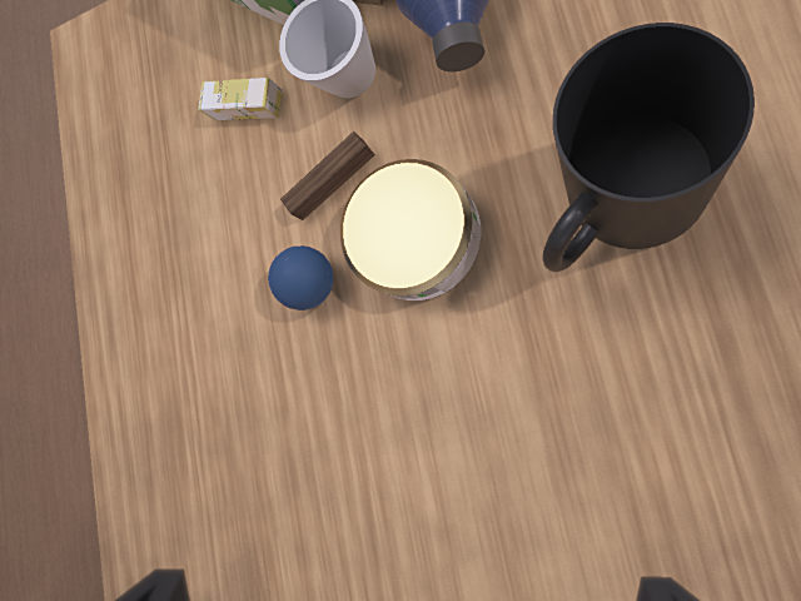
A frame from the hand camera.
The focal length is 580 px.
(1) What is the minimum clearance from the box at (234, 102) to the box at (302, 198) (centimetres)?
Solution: 6.3
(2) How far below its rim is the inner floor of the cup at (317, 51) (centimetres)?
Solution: 4.5
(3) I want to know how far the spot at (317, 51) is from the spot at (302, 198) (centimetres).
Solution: 10.4
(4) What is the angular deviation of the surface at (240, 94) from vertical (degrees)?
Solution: 90
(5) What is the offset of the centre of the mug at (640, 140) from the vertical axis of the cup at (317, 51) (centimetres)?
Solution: 21.0
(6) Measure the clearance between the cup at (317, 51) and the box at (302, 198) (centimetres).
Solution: 2.9
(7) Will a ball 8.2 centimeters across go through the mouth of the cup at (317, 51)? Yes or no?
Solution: No
